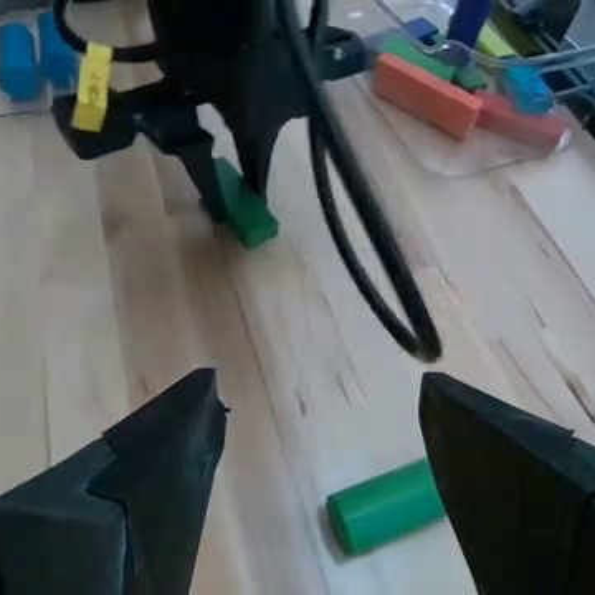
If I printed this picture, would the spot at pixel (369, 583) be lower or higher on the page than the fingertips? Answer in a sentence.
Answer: In the picture, the spot at pixel (369, 583) appears lower than the fingertips.
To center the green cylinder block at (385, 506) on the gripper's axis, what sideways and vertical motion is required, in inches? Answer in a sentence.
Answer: The in-plane displacement from the gripper axis to the green cylinder block at (385, 506) amounts to 1.6 inches right and 4.8 inches down.
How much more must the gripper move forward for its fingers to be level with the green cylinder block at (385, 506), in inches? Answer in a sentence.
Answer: Depth-wise, along the approach, the green cylinder block at (385, 506) lies in front of the fingers by 4.1 inches.
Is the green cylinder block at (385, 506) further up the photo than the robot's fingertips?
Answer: No.
